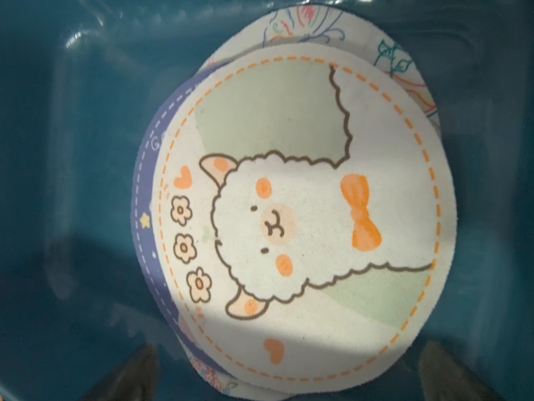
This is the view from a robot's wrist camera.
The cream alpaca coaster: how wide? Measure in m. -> roughly 0.170 m
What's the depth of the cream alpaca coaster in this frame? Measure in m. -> roughly 0.145 m
